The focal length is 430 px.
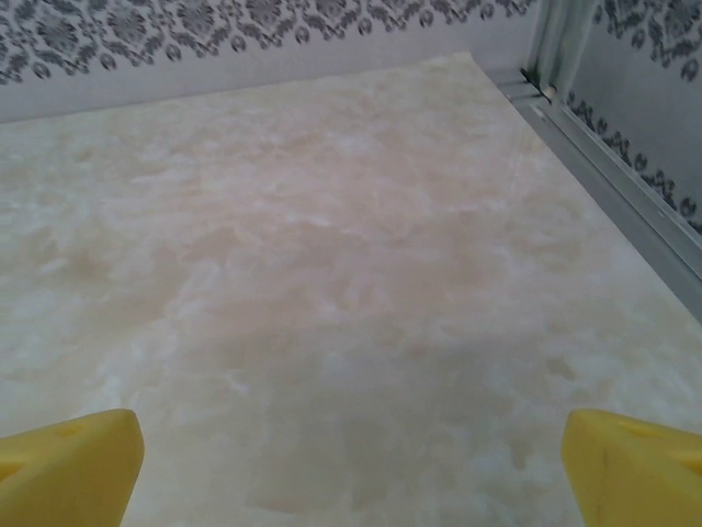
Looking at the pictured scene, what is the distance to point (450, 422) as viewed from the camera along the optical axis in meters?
0.20

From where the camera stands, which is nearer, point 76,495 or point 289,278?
point 76,495

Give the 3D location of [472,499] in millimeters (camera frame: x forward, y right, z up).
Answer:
(174, 49, -94)

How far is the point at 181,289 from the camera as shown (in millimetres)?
253

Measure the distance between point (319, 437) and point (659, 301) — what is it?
0.648 feet

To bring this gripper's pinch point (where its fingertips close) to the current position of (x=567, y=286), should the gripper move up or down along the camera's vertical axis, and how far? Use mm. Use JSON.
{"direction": "up", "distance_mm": 25}

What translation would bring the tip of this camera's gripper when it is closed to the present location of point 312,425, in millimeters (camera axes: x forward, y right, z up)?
(103, -19, -36)

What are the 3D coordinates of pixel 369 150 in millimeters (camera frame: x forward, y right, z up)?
(340, 14, 92)

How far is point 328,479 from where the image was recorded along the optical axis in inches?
7.12

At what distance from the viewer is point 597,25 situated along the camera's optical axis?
0.38 m

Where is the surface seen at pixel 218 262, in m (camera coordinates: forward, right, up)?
(0.266, -0.082, 0.003)

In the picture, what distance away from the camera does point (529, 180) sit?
0.31m

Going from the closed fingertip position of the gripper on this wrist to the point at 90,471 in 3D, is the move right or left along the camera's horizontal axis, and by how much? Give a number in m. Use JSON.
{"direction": "left", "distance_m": 0.048}

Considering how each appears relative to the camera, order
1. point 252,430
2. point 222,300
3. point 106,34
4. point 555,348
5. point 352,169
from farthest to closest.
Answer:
1. point 106,34
2. point 352,169
3. point 222,300
4. point 555,348
5. point 252,430

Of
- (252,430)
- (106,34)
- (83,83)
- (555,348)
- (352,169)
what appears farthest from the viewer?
(83,83)

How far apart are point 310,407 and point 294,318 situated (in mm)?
53

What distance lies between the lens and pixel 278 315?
0.781 ft

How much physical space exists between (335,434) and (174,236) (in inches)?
6.71

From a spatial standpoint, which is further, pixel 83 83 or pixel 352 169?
pixel 83 83

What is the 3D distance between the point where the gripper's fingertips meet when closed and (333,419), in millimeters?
111

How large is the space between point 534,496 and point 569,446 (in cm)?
10.2

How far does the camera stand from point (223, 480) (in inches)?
7.16

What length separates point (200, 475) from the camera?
0.18 meters

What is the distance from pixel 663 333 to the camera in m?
0.22

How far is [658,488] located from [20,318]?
29.4 centimetres

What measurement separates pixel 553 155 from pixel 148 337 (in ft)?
1.01

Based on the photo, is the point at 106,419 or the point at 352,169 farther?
the point at 352,169
